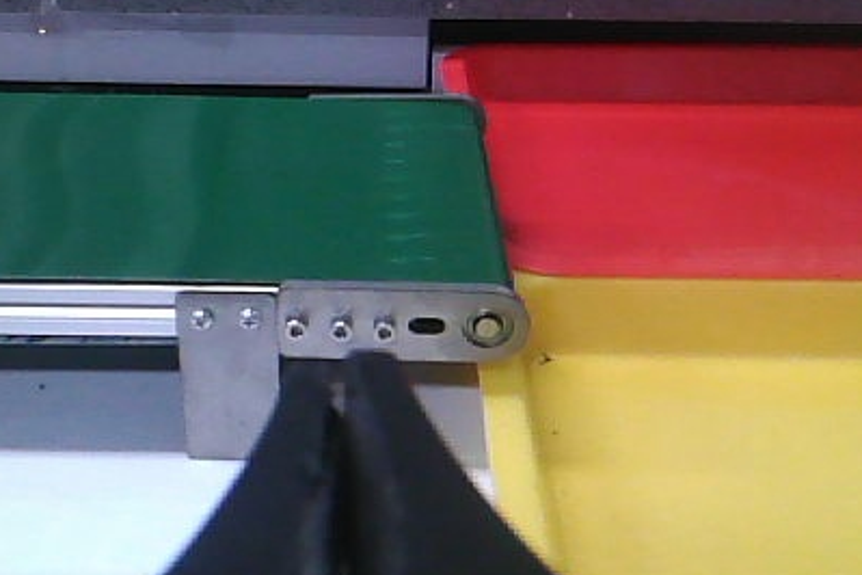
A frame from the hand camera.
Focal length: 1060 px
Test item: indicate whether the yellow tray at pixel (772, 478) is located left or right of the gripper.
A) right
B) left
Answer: A
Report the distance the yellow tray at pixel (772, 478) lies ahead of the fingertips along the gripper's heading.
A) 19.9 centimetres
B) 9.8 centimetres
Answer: A
